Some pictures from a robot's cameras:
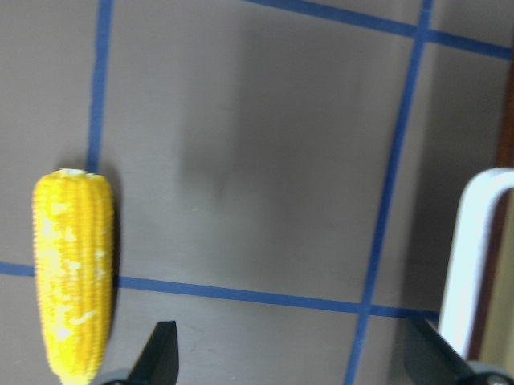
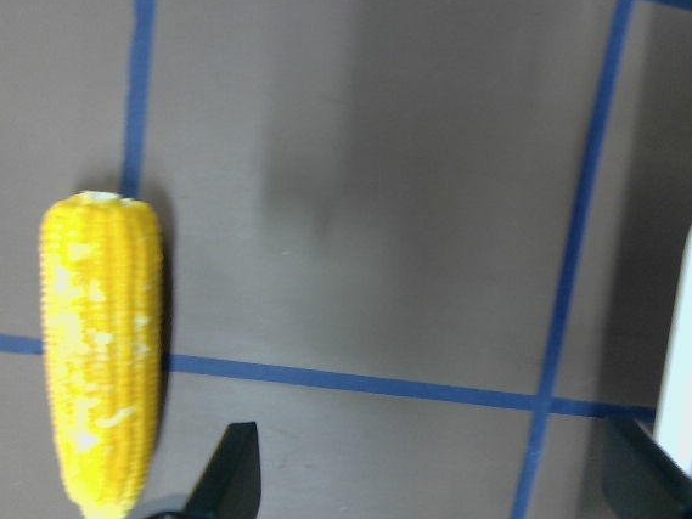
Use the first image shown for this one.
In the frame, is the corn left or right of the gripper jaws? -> left
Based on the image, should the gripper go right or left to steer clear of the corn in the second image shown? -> right
